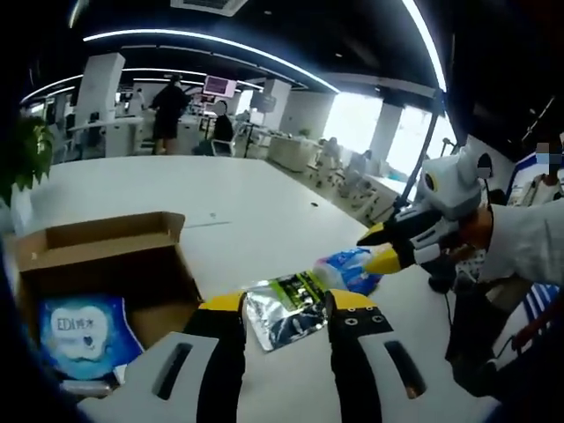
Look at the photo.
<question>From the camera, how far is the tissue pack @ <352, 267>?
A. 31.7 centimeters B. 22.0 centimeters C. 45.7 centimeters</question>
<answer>A</answer>
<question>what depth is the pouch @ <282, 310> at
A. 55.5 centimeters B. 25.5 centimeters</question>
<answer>B</answer>
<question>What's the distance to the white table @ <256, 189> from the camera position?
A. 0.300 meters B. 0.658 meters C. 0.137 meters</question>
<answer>B</answer>
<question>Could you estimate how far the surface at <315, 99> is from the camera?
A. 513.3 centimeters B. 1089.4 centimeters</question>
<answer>A</answer>
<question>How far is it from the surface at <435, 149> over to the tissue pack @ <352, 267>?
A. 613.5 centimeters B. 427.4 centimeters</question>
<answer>B</answer>
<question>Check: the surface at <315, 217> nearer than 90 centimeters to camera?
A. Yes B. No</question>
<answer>A</answer>
